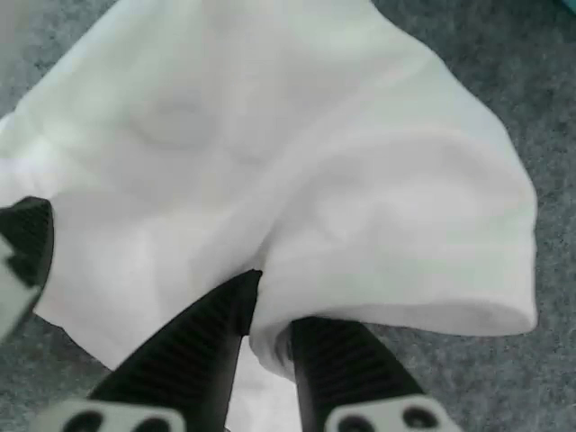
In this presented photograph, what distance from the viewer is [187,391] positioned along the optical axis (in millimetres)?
82

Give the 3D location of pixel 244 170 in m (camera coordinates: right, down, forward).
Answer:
(-0.018, -0.016, 0.138)

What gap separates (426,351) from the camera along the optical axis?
19.7cm

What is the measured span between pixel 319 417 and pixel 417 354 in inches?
5.17

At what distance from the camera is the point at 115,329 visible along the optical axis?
152 mm

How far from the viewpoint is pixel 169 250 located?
14.5 centimetres

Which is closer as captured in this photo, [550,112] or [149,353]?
[149,353]

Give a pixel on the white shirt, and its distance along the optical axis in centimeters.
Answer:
(271,135), 13.5 centimeters

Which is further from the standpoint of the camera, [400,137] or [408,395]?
[400,137]

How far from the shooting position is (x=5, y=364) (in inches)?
7.44

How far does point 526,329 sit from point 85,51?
0.691 feet

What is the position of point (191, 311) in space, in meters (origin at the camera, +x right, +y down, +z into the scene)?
(-0.027, 0.025, 0.105)

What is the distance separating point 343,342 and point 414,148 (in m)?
0.065

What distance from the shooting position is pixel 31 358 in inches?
7.43

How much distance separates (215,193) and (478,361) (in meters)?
0.154

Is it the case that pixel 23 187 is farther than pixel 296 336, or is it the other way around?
pixel 23 187

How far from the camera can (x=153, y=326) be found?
151mm

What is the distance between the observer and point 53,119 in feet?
0.428
